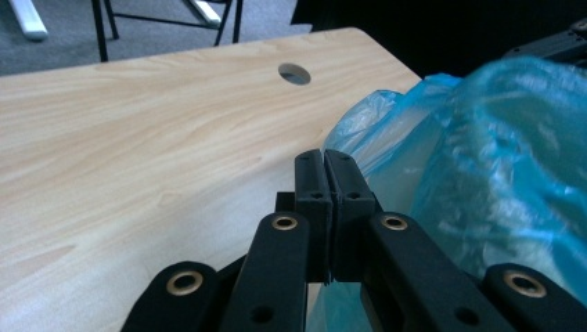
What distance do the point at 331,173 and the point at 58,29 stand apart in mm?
1572

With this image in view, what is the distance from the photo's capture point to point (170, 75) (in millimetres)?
356

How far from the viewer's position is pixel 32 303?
7.50 inches

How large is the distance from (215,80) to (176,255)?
0.738 feet

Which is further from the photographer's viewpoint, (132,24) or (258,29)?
(258,29)

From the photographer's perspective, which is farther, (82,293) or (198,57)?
(198,57)

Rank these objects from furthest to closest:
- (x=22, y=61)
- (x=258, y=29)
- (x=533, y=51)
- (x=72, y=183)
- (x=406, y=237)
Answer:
(x=258, y=29)
(x=22, y=61)
(x=72, y=183)
(x=533, y=51)
(x=406, y=237)

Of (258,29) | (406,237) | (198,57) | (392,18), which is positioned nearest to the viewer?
(406,237)

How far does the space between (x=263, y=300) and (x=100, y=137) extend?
29.0 cm

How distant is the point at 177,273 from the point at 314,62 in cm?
45.6

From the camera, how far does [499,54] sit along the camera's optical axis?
3.563 ft

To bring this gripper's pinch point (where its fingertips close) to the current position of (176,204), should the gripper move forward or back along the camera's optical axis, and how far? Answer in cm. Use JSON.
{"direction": "forward", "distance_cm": 14.7}

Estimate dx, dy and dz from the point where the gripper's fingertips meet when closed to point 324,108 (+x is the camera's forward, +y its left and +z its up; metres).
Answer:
(0.293, -0.032, 0.086)

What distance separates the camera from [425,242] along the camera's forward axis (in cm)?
6.5

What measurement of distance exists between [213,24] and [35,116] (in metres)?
1.433

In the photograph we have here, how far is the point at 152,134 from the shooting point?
0.974ft

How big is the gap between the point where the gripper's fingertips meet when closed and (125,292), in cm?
17.9

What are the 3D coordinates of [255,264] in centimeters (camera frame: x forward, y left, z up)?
(5.9, 0.8, -1.9)

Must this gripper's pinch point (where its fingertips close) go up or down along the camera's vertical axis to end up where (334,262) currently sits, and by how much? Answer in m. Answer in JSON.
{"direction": "down", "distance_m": 0.019}

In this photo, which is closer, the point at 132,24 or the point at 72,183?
the point at 72,183

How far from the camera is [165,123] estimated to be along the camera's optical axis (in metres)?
0.310

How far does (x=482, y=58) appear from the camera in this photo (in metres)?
1.131

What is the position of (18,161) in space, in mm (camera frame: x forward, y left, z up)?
(242, 223, 4)

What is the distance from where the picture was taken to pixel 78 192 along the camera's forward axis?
9.45 inches

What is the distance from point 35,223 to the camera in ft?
0.715

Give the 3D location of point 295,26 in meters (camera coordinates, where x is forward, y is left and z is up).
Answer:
(1.819, -0.012, 0.847)

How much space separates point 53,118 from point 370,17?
58.28 inches
